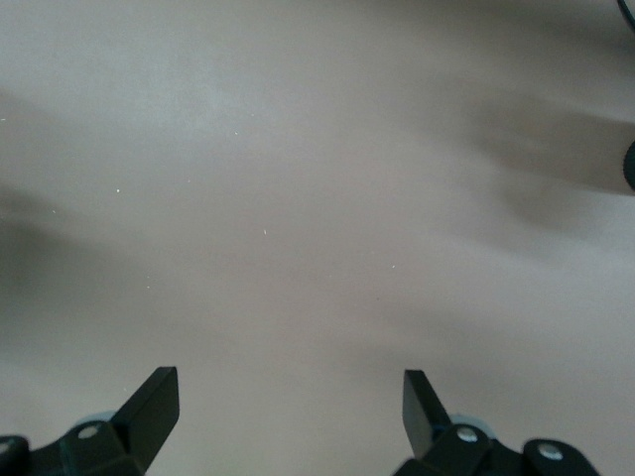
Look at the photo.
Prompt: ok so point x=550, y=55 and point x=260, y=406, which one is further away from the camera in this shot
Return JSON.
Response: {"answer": "point x=260, y=406"}

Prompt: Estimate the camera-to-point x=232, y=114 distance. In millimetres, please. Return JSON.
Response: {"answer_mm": 536}

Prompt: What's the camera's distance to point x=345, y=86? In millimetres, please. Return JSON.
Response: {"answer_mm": 527}

